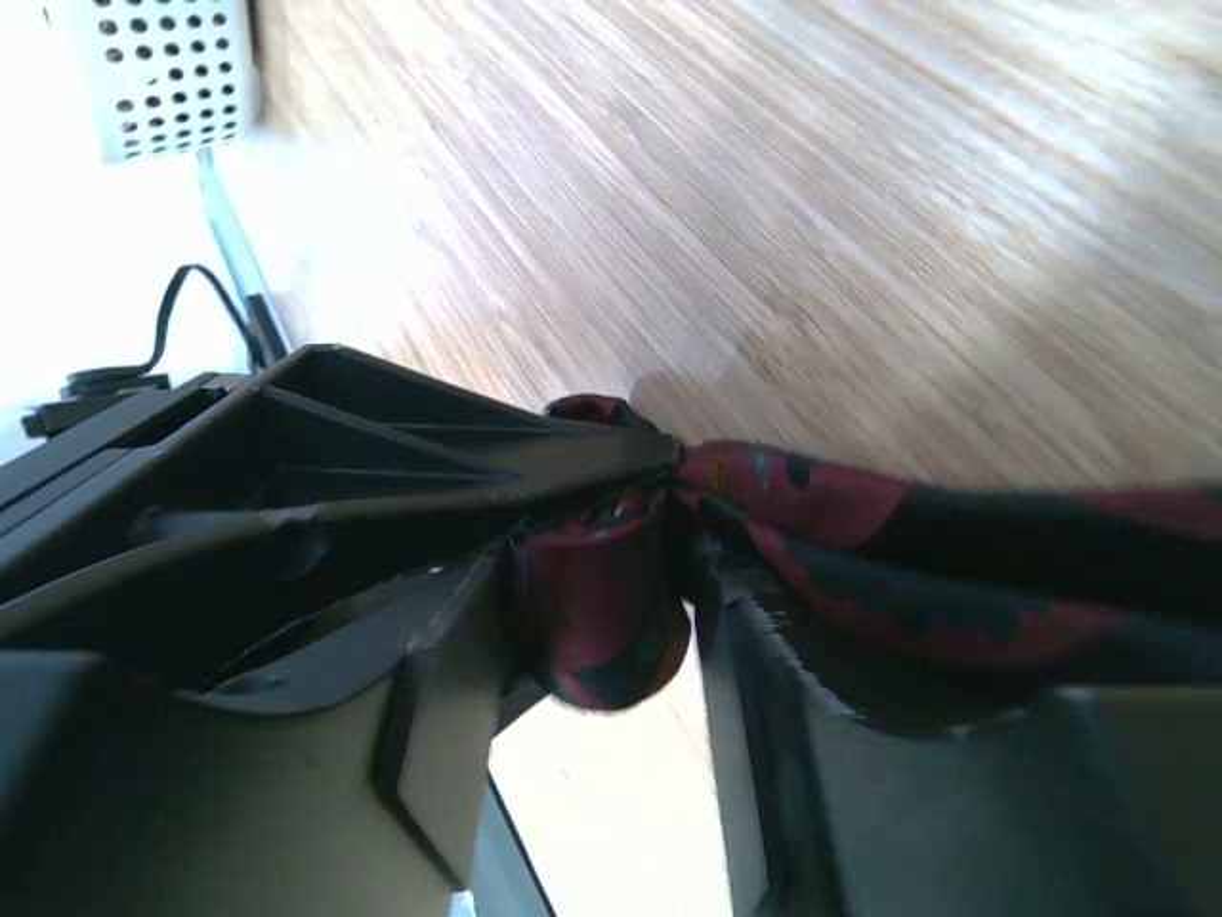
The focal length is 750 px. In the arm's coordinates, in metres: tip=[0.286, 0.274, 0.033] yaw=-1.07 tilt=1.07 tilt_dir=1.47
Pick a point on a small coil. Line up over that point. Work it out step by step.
Small coil: at (596, 612)
Where the gripper would land: (692, 520)
Error right in the picture ≈ 0.019 m, after correcting for the viewing angle (in raw pixels, the point is left of the landing spot)
Error up in the picture ≈ 0.000 m
Picture right, in the arm's axes = (cos(yaw), sin(yaw)) = (cos(-1.07), sin(-1.07)) = (0.480, -0.877)
Picture up, in the arm's axes = (-sin(yaw), cos(yaw)) = (0.877, 0.480)
Move = error right * picture right + error up * picture up = 0.019 * (0.480, -0.877) + 0.000 * (0.877, 0.480) = (0.009, -0.017) m
Goal = tip + move = (0.286, 0.274) + (0.009, -0.017) = (0.295, 0.257) m
Length of the move = sqrt(0.009^2 + (-0.017)^2) = 0.019 m
Lined up before the move (within 0.02 m)? 0.019 < 0.02, so yes
